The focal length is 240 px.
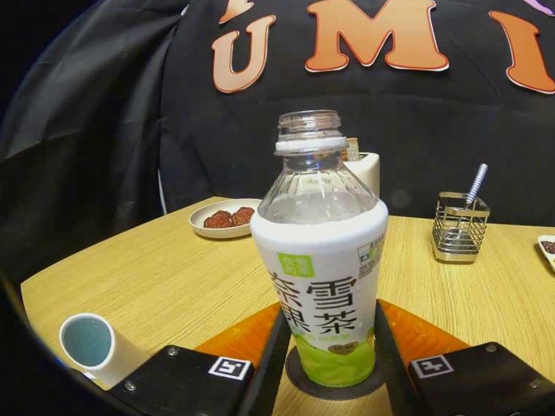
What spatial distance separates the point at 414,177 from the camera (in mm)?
437

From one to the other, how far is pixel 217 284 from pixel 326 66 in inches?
21.92

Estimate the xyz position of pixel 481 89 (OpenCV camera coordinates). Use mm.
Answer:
(386, -284, 282)

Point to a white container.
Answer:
(366, 170)

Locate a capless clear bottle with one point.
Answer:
[320,255]

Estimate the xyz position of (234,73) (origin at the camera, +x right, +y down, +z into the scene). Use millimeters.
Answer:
(-168, -485, 641)

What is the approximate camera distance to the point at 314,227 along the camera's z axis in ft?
0.26

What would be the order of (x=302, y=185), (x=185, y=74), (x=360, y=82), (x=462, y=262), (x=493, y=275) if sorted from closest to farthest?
(x=302, y=185)
(x=493, y=275)
(x=462, y=262)
(x=360, y=82)
(x=185, y=74)

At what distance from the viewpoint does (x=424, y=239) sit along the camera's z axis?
0.32 m

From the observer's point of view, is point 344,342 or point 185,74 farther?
point 185,74

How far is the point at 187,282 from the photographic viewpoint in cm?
32.9

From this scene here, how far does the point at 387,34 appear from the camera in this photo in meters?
0.35

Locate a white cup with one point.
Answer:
(91, 346)

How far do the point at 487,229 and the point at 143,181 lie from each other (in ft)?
4.00

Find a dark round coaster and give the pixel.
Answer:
(333, 393)

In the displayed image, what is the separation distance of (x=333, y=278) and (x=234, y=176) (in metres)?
0.72

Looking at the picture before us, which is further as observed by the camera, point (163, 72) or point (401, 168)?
point (163, 72)

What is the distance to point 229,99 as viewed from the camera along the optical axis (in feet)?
2.24

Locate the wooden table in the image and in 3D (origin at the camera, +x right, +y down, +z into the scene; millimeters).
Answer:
[167, 284], at (-179, 133, 326)

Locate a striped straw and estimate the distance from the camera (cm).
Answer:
[477, 184], 26.1 cm

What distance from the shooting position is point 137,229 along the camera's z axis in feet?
1.88

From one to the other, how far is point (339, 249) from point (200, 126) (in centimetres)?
86.9

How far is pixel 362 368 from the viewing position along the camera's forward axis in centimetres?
11.5
